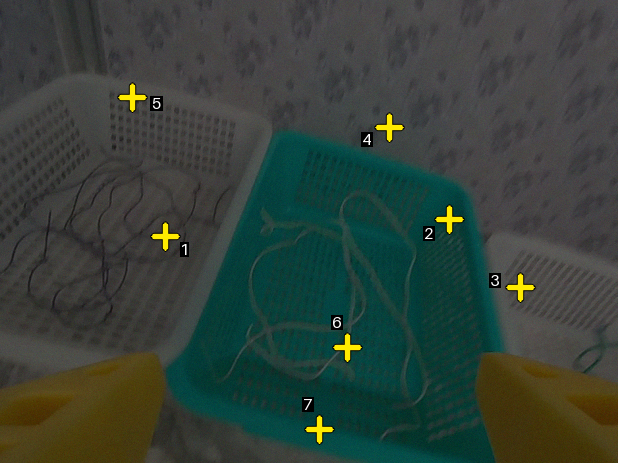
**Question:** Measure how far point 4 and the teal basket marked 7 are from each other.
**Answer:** 0.386 m

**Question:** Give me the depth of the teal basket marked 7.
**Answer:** 0.244 m

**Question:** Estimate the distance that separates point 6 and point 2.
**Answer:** 0.208 m

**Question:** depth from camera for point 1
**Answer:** 0.442 m

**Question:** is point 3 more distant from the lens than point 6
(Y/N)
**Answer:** Y

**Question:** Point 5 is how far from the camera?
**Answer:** 0.469 m

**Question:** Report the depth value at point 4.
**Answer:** 0.505 m

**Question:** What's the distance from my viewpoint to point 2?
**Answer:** 0.477 m

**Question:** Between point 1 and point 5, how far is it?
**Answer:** 0.183 m

